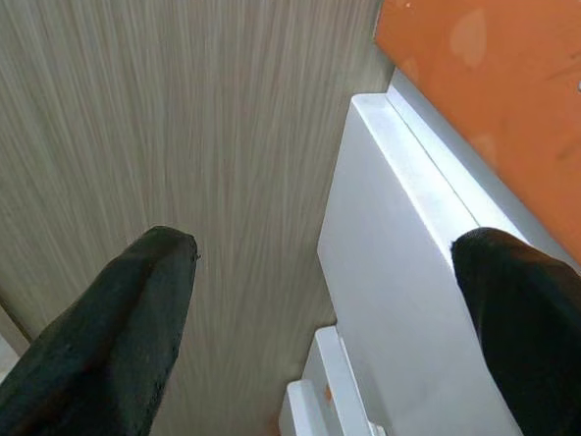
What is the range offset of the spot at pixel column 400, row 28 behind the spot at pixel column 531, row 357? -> By about 11.6 cm.
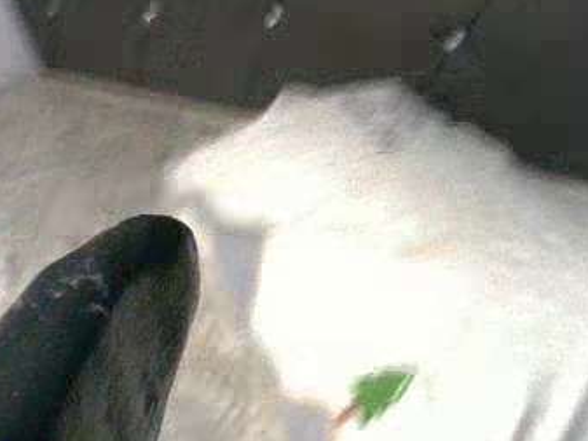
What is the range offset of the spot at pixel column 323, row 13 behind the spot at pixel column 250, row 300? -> By about 29.9 cm.
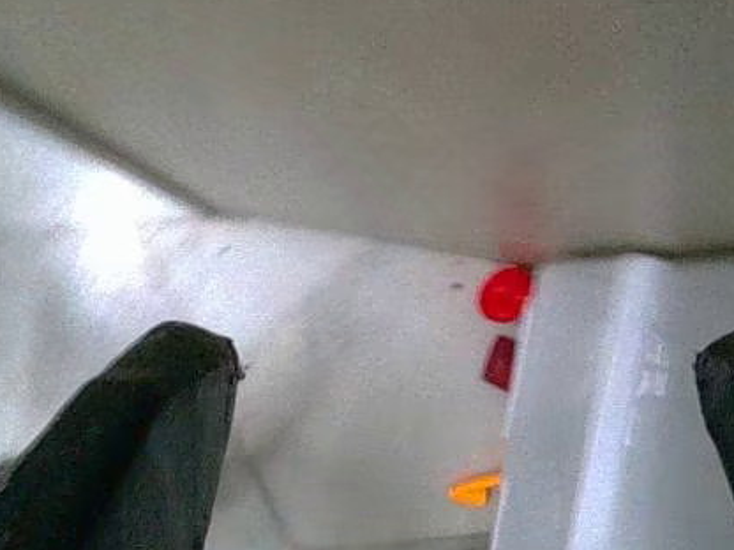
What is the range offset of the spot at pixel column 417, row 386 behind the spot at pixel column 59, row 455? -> By about 57.2 cm.
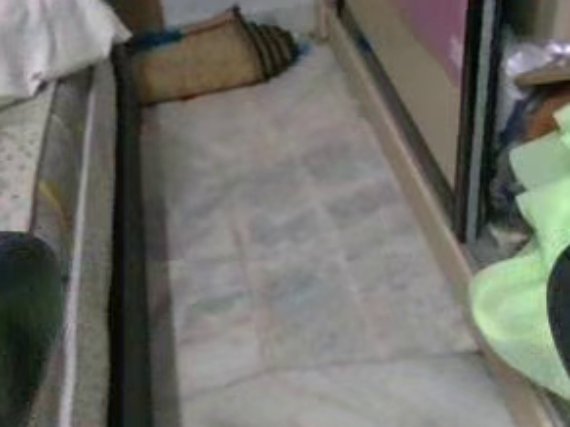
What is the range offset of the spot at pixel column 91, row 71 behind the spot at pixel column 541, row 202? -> By about 30.7 cm.
